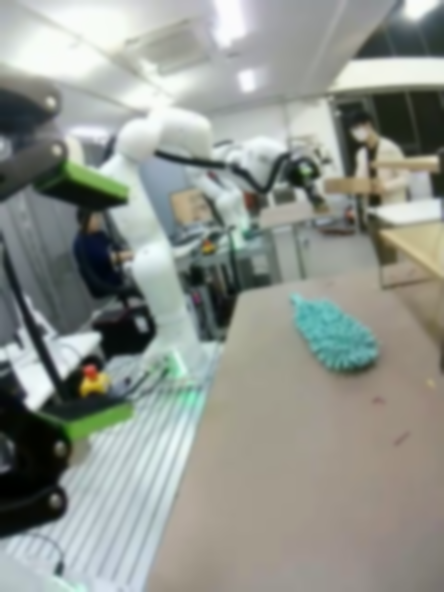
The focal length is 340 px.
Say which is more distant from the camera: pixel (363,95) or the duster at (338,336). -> pixel (363,95)
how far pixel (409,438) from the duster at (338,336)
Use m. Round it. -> 0.27
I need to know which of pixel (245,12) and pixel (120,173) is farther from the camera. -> pixel (245,12)
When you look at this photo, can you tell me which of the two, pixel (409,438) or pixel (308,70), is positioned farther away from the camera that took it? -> pixel (308,70)
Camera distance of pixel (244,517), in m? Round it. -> 0.34
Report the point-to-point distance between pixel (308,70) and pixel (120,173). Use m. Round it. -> 4.20
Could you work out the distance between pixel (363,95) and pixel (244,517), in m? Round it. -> 5.92
